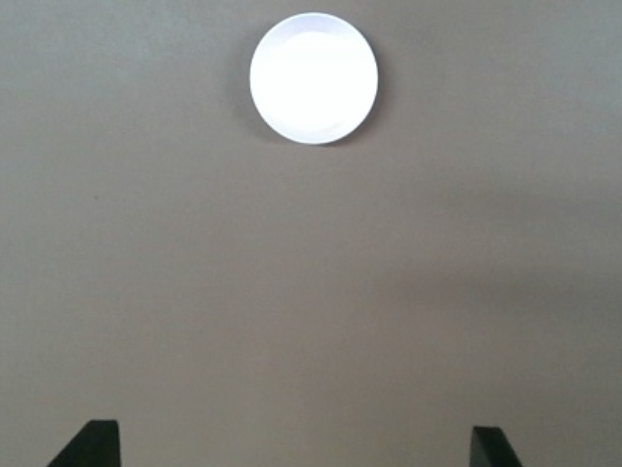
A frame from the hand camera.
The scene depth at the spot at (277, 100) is 59.0 centimetres.
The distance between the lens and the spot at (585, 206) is 60.6 centimetres.
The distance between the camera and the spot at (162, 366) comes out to 67.0 centimetres.
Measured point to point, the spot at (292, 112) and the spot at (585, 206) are 31.8 centimetres apart.
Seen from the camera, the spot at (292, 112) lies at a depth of 59.4 centimetres.
